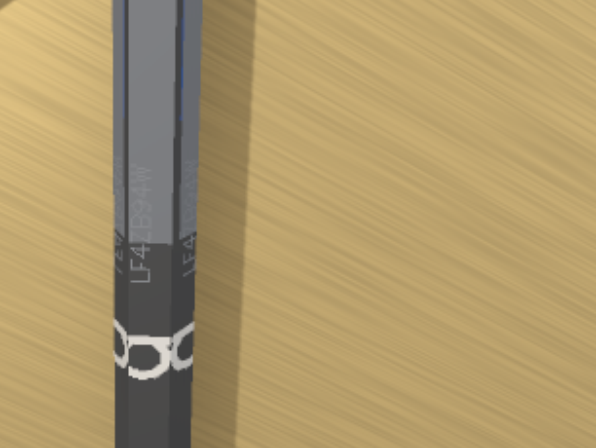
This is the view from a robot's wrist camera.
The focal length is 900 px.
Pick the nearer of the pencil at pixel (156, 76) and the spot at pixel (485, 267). The pencil at pixel (156, 76).
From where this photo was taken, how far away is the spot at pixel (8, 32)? Approx. 11.1 cm.
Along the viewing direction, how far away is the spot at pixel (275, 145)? Approx. 11.7 cm.
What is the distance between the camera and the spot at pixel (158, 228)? Approx. 11.0 cm.
